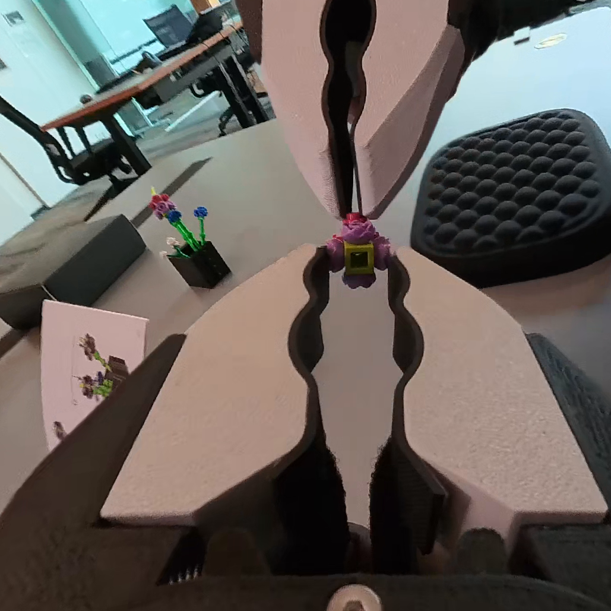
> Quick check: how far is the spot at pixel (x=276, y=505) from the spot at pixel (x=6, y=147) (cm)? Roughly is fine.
567 cm or so.
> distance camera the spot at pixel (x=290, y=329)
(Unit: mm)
Its depth is about 97 mm.
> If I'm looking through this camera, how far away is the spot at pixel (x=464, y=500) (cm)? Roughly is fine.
Maybe 6 cm.
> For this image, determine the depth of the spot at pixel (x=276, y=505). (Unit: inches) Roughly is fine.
Maybe 3 in.
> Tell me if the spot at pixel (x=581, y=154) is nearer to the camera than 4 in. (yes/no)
no
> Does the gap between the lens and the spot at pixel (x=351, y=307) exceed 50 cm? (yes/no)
no
